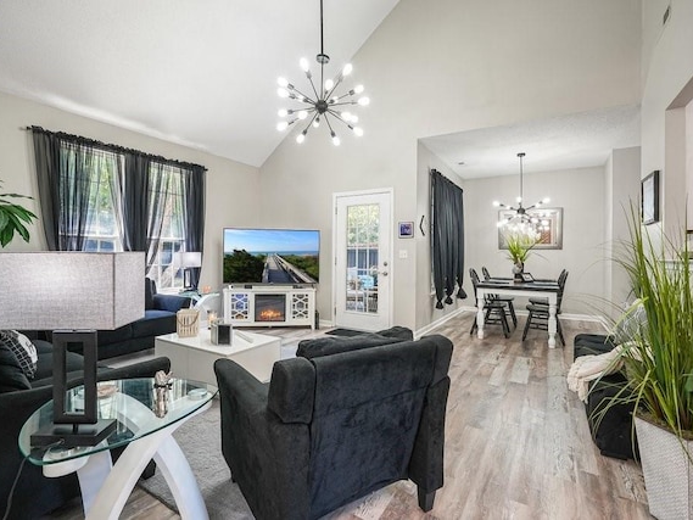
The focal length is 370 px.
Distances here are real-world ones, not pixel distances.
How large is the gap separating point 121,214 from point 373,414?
171 inches

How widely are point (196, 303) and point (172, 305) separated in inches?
17.7

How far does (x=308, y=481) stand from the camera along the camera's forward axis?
4.57 ft

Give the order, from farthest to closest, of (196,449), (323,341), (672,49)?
(672,49) → (196,449) → (323,341)

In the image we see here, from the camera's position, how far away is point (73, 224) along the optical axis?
4.03 meters

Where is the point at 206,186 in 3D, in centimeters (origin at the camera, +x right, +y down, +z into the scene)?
(-219, -114, 570)

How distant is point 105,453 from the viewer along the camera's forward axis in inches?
58.6

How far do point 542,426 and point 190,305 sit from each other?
152 inches

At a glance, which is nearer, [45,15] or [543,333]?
[45,15]

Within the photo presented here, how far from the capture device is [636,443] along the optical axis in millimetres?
2222

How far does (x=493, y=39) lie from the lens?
456cm

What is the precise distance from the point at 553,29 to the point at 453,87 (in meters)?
1.17

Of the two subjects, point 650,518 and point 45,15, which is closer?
point 650,518

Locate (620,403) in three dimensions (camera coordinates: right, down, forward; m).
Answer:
(1.60, 0.84, 2.22)

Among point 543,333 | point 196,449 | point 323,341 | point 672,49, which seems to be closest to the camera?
point 323,341

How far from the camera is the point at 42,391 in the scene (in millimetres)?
1474

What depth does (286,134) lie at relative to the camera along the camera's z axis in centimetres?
626

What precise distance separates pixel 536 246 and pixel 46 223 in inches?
290

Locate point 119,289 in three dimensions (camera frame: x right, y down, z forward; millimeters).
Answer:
(-715, 92, 1142)

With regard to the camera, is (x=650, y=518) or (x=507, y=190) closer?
(x=650, y=518)

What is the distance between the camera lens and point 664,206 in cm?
323

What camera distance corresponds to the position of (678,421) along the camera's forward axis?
63.4 inches

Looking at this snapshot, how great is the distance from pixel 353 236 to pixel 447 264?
1651 mm
